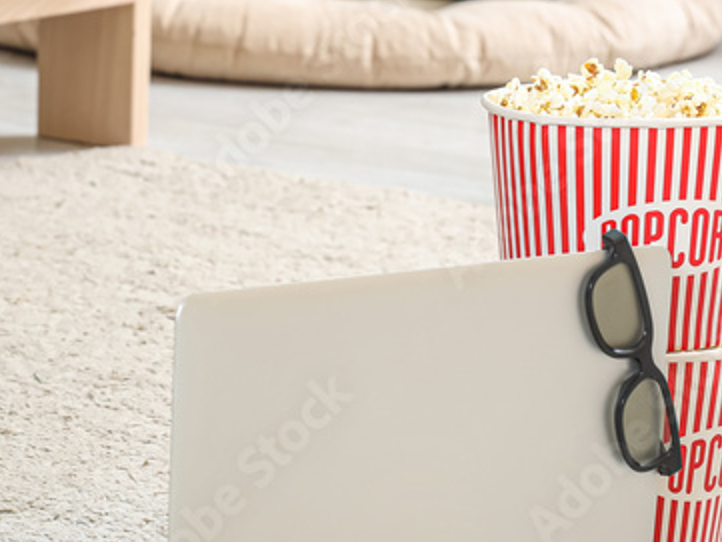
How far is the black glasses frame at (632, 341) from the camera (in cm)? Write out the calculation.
Edge pixels: (604, 229), (666, 477)
Actual size ≈ 17.0 cm
Apparent size = sqrt((666 - 604)^2 + (477 - 229)^2) = 256 px
Focal length ≈ 2030 px
Depth = focal length * actual size / apparent size = 2030 * 17.0 / 256 = 134.8 cm
